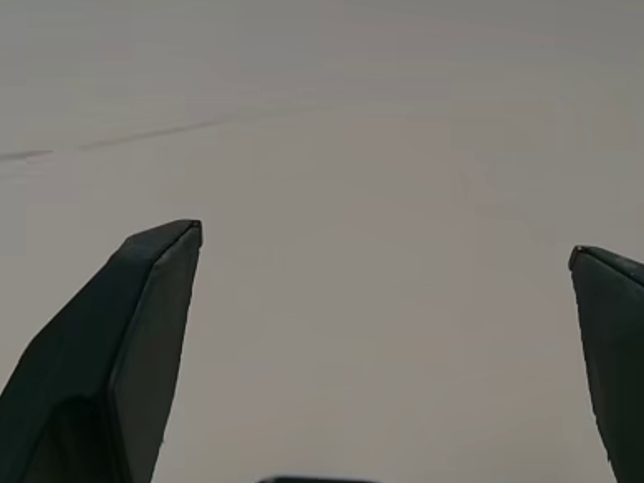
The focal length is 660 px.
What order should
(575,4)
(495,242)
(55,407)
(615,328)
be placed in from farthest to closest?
(575,4) > (495,242) > (615,328) > (55,407)

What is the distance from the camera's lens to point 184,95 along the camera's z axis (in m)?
0.484

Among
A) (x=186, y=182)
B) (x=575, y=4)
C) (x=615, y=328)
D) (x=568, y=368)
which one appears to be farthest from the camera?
(x=575, y=4)

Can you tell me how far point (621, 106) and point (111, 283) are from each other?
0.378 meters

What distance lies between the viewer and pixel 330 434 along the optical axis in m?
0.235

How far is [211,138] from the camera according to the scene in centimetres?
42.6

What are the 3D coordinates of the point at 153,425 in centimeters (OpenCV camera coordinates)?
(-2.4, 2.6, 9.5)

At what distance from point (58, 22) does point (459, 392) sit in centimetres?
59.0

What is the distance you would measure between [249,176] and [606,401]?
299 millimetres

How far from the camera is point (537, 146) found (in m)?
0.369

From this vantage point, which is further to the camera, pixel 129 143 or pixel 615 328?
pixel 129 143

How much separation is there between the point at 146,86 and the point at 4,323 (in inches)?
9.92

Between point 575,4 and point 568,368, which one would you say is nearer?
point 568,368

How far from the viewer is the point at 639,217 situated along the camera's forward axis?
30.8cm

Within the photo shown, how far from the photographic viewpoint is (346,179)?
1.206ft

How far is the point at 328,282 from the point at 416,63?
0.240 metres

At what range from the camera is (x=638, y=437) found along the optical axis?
3.69 inches

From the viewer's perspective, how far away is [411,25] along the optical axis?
535 mm

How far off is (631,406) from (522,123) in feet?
1.048

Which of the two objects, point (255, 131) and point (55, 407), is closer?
point (55, 407)

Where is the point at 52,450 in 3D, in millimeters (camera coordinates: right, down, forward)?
(-30, 23, 74)

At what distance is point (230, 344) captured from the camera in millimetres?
277

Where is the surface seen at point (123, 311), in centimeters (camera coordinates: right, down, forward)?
(-2.7, 0.9, 8.9)
